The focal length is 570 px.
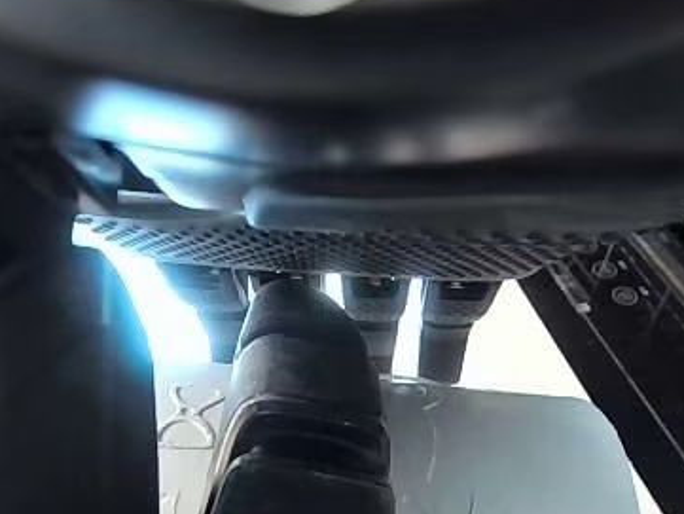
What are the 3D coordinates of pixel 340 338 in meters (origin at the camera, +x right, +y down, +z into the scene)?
(0.000, 0.014, 0.096)

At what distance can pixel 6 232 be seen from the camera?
0.175 feet

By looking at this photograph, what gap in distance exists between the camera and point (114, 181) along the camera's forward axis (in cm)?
6.4

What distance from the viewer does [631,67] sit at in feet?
0.165

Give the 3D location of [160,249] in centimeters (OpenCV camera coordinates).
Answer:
(-2.7, -0.1, 8.7)

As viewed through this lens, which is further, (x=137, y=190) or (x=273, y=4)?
(x=137, y=190)

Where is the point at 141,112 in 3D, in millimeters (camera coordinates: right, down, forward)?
(-17, -12, 52)

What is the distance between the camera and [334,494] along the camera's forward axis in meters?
0.071

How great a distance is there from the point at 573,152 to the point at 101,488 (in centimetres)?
5.8

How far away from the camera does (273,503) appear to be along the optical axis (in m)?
0.069

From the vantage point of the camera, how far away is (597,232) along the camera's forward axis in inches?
2.62

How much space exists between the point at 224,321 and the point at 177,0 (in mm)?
82

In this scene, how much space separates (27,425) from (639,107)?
0.202 ft

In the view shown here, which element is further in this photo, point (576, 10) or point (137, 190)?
point (137, 190)

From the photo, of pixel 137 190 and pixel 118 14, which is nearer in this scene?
pixel 118 14

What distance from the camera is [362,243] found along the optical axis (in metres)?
0.080

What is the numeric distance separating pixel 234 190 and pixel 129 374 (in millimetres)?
23

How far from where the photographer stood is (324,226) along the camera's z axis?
6.4cm

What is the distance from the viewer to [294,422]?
79 millimetres

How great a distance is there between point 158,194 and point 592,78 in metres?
0.047

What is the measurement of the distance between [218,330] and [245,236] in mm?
46
